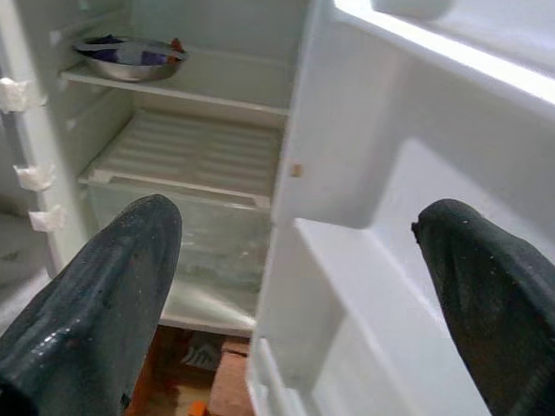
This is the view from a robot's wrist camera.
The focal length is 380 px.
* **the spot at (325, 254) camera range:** 38.4 centimeters
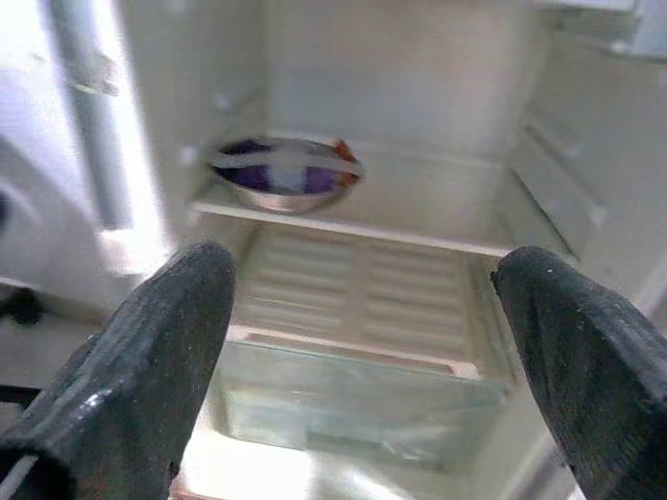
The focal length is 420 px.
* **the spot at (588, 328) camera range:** 6.8 centimeters
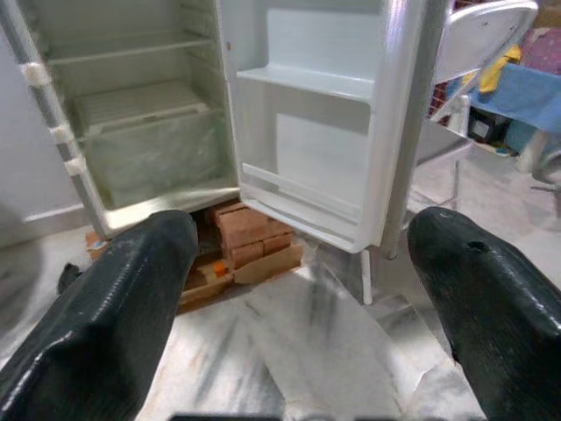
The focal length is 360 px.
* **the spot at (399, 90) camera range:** 57.8 centimeters
